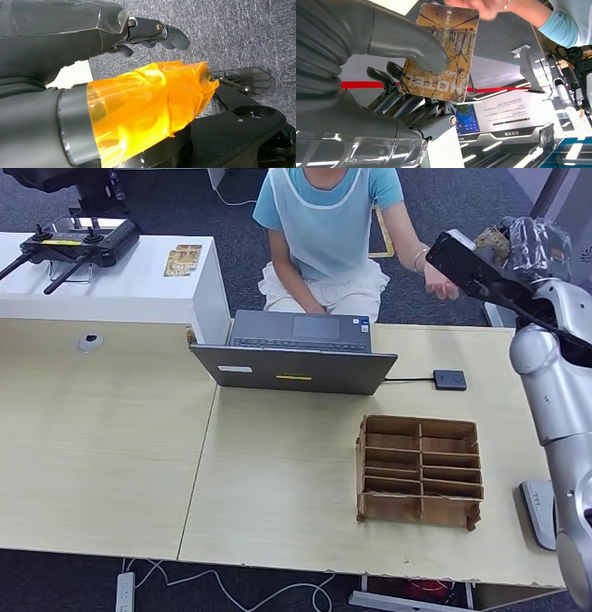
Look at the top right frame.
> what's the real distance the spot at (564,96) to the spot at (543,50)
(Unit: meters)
0.53 m
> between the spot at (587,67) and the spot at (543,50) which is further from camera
The spot at (543,50)
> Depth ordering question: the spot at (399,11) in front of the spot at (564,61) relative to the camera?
Yep
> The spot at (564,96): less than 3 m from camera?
Yep
